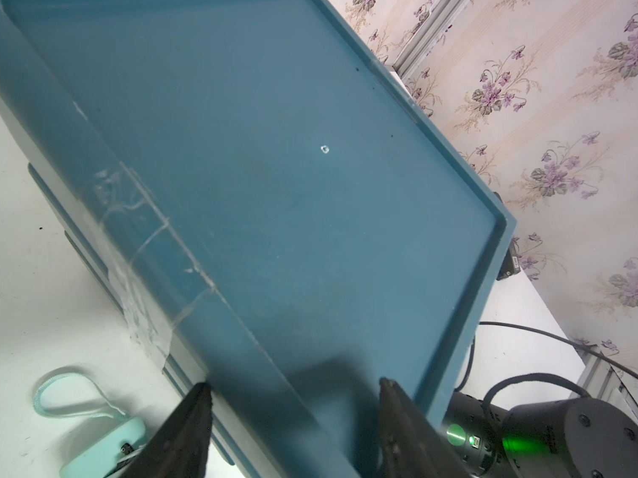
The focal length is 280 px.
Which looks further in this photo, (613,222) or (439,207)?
(613,222)

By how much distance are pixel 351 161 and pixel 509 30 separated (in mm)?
703

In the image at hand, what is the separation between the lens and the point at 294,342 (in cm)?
9.8

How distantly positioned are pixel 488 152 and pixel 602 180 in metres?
0.203

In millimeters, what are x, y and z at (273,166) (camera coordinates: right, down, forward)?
(-20, -30, 123)

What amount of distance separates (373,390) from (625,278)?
734mm

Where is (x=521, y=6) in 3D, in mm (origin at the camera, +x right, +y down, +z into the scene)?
(401, -437, 592)

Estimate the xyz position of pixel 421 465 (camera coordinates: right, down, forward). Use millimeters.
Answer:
(23, 48, 66)

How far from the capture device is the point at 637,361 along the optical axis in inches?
23.53

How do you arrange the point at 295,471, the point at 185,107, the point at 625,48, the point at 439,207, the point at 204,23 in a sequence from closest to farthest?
the point at 295,471
the point at 185,107
the point at 204,23
the point at 439,207
the point at 625,48

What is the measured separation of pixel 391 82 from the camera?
0.644 ft

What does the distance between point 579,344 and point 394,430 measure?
2.612ft

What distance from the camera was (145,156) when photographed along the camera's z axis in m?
0.095

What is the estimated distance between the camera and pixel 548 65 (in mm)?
589

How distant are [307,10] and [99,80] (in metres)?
0.150

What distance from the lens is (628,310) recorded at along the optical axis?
590 mm

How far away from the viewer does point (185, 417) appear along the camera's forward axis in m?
0.070

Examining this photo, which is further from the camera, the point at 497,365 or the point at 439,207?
the point at 497,365

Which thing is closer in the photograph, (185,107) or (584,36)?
(185,107)

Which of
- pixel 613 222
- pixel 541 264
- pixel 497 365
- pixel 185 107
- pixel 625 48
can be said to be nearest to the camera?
pixel 185 107

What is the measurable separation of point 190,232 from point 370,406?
0.086 m

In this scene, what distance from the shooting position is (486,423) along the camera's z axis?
0.250 m

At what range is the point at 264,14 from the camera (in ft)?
0.536
